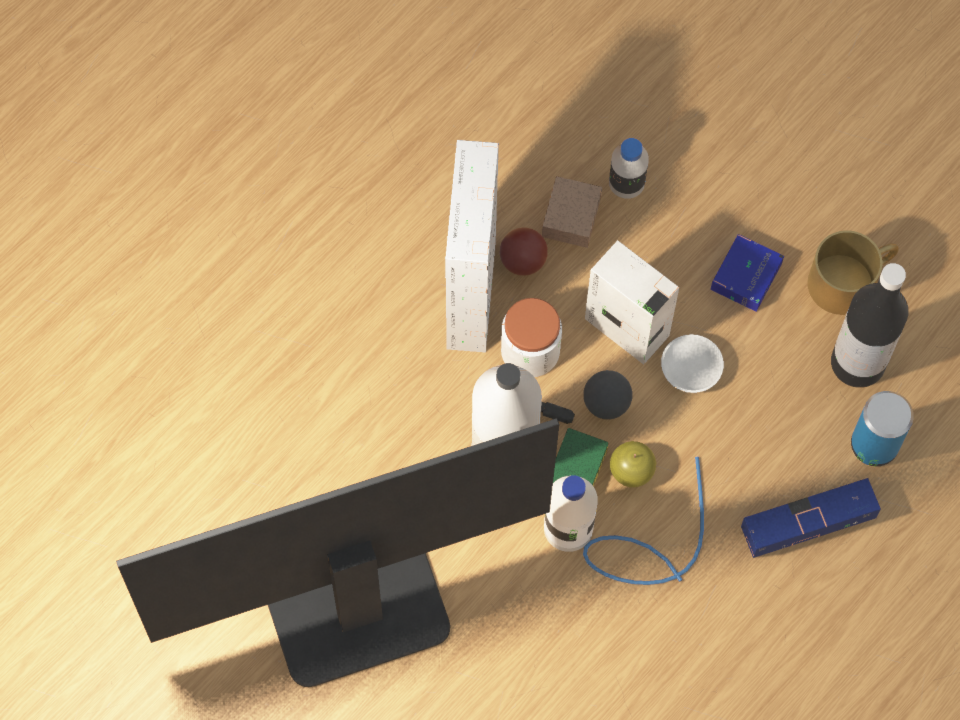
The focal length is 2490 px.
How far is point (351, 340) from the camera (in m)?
3.437
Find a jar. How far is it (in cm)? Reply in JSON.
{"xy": [532, 336], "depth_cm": 333.0}
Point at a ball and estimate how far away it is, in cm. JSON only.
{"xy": [607, 394], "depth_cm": 334.2}
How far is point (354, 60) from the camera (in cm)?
359.8
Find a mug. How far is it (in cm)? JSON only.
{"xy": [845, 269], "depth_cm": 347.8}
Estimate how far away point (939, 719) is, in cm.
324.7
